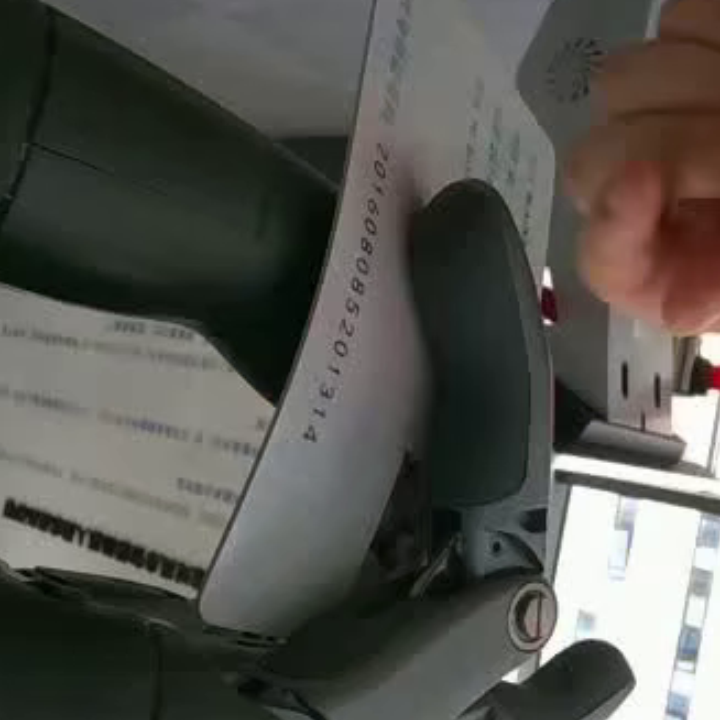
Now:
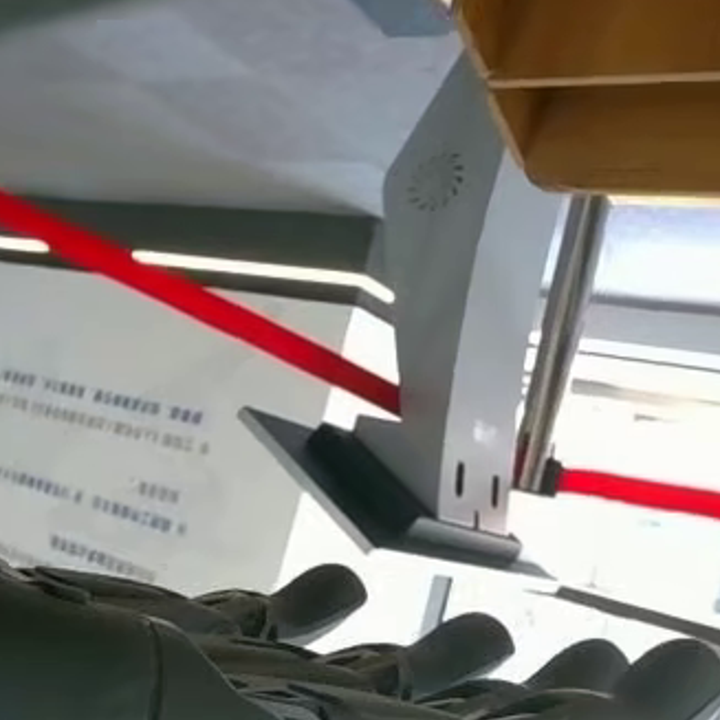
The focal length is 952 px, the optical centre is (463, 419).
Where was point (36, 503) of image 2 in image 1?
[157, 447]
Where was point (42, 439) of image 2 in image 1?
[159, 384]
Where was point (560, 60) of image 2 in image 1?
out of view
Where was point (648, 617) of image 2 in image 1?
out of view
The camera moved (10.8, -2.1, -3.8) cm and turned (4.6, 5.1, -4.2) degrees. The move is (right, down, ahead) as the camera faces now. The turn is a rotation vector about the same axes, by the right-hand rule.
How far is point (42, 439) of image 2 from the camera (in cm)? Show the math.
Same point in image 1: (159, 384)
Lens distortion: small
With the camera's turn undone = (159, 384) rotated by (-4.6, -5.1, 4.2) degrees = (64, 434)
Shift in x = 64 - 42 = 22 px
Pixels from centre = 64 - 463 = -399 px
Depth = (focal length * move right - pixels from centre * move ahead) / shift = (952 * 10.8 - (-399) * (-3.8)) / 22 = (10281.6 - 1516.2) / 22 = 8765.4 / 22 = 398.4 cm
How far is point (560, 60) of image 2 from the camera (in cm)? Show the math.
Same point in image 1: out of view, so can't triangulate
Depth by eye: about 25.6 cm
